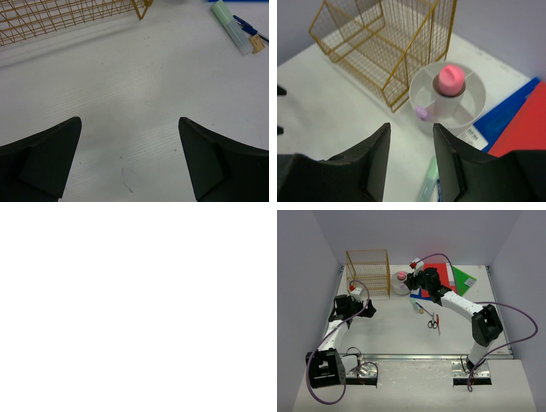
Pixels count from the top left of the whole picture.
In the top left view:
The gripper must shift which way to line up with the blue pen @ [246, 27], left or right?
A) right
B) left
A
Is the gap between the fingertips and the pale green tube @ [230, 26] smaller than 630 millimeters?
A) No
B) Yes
B
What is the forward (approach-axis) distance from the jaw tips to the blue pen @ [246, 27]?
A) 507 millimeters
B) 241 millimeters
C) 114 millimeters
B
